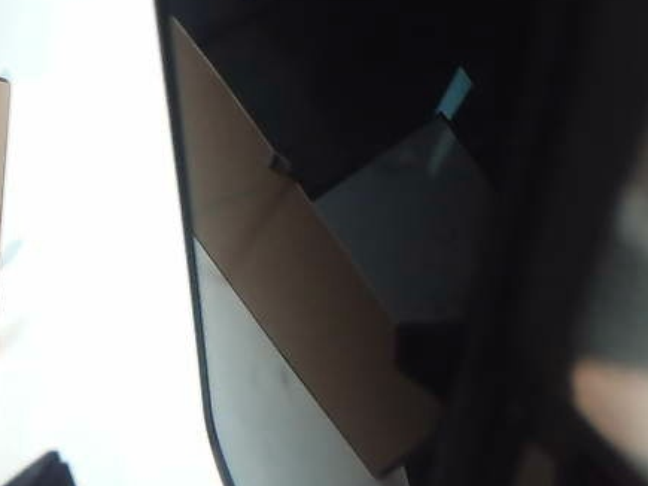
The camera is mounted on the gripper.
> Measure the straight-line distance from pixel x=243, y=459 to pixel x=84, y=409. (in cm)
Roughly 10.9 centimetres in a straight line.
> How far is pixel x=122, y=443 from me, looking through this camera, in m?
It's 0.237 metres away.
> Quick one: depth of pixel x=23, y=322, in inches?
Roughly 13.1 inches from the viewpoint.
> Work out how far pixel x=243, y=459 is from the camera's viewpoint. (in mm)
Roughly 181 millimetres.
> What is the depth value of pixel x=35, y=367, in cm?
31.4 centimetres.
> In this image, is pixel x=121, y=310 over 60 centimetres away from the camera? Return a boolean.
False
